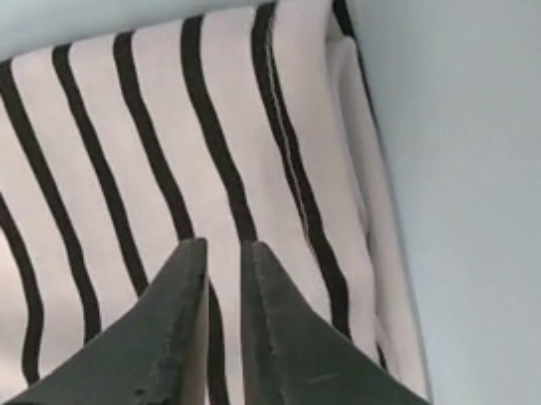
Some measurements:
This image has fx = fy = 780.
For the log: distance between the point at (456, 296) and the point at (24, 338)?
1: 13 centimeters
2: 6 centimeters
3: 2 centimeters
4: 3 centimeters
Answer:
1
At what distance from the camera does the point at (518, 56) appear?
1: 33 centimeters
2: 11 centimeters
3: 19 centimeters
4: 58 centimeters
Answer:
3
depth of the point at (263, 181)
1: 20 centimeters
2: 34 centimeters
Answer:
1
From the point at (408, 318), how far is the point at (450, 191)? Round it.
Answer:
4 centimeters
